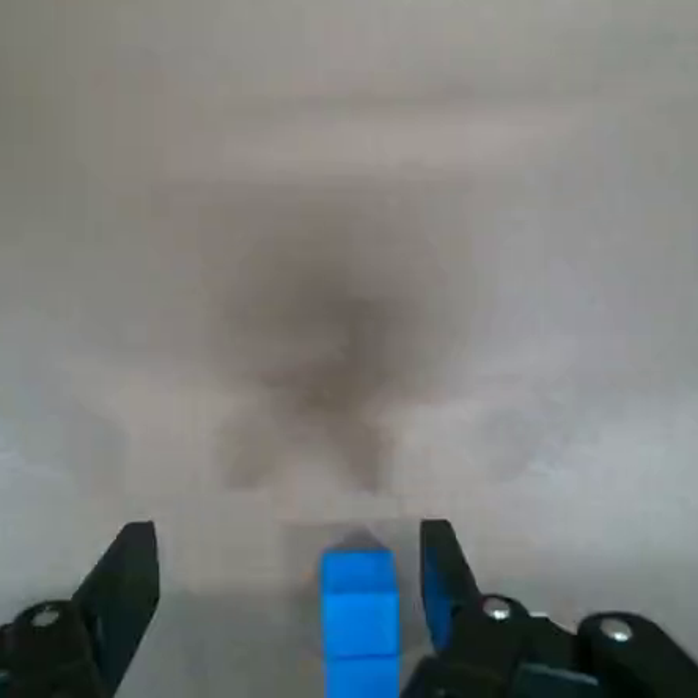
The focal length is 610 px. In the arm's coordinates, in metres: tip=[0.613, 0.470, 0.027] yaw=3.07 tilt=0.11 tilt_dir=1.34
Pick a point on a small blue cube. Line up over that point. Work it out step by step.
Small blue cube: pixel (360, 618)
Going straight down, the gripper lands at: (297, 499)
Offset right in the picture ≈ 0.018 m
Offset up in the picture ≈ -0.022 m
Picture right, in the arm's axes = (cos(yaw), sin(yaw)) = (cos(3.07), sin(3.07)) = (-0.997, 0.072)
Picture up, in the arm's axes = (-sin(yaw), cos(yaw)) = (-0.072, -0.997)
Move = offset right · picture right + offset up · picture up = 0.018 · (-0.997, 0.072) + (-0.022) · (-0.072, -0.997) = (-0.016, 0.023) m
New position = tip + move = (0.613, 0.470) + (-0.016, 0.023) = (0.597, 0.493) m
Distance to move = √((-0.016)² + 0.023²) = 0.028 m
Already lined up (within 0.02 m)? 0.028 ≥ 0.02, so no
